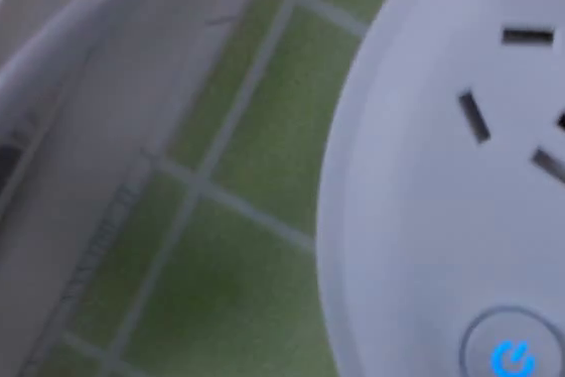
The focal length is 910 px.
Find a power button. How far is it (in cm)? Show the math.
Location: (514, 357)
Edge pixels: (461, 358), (562, 358)
Size in pixels = 562 − 461 = 101 px
True size ≈ 1.6 cm
Distance = focal length × true size ÷ size in pixels = 910 × 1.6 ÷ 101 = 14.4 cm
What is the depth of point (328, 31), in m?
0.168
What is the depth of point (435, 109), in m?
0.146
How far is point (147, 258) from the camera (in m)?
0.178
